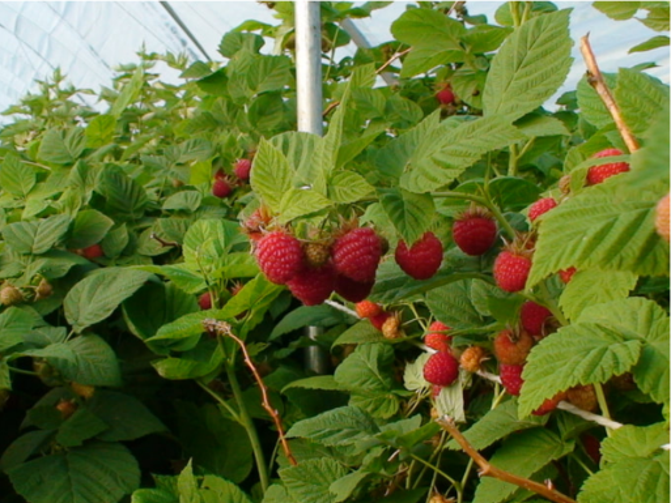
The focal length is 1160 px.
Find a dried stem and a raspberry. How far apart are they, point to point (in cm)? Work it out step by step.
Dried stem: at (536, 485), depth ~ 51.6 cm
Raspberry: at (357, 254), depth ~ 51.2 cm
Difference in the image plane ~ 13.0 cm
Depth difference = 51.6 - 51.2 = 0.4 cm
Distance = sqrt(difference in the image plane**2 + depth difference**2) = sqrt(13.0**2 + 0.4**2) = 13.0 cm
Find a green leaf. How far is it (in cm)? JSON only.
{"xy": [77, 484], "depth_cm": 70.6}
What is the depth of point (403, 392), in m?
0.69
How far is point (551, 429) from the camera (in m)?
0.60
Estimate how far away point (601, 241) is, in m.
0.42
